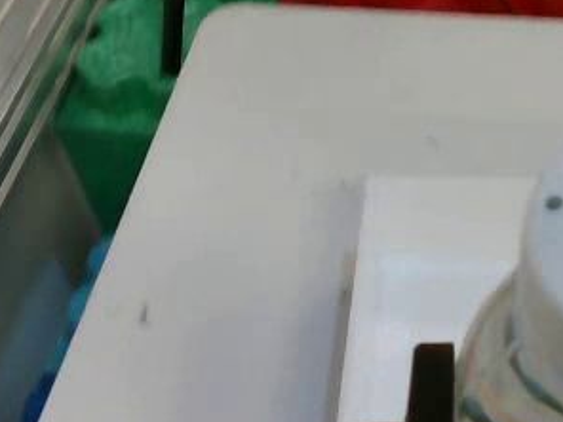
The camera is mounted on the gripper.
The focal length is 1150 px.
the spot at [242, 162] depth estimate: 31in.
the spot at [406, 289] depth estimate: 28in.
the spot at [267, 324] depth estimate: 28in.
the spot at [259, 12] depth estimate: 35in.
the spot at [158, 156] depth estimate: 32in.
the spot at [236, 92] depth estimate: 33in.
